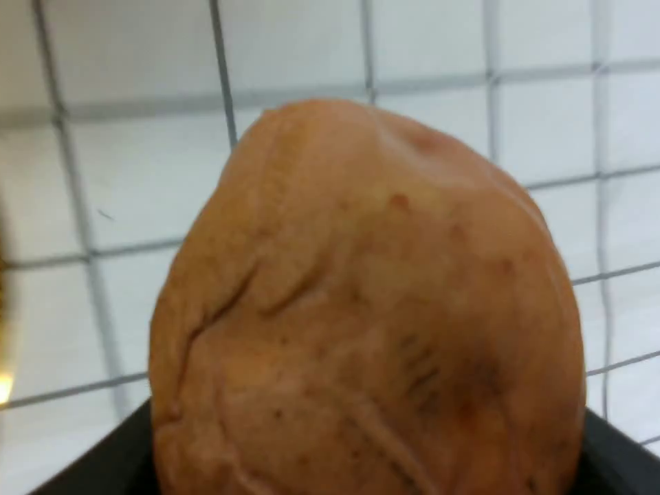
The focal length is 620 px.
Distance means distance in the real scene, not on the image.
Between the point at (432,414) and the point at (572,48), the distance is 8 inches.
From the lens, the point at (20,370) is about 7 inches away.
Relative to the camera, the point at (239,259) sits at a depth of 3 inches.
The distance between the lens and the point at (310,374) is 3 inches.
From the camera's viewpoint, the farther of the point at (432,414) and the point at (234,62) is the point at (234,62).
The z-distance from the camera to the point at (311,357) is 3 inches.
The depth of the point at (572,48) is 9 inches.
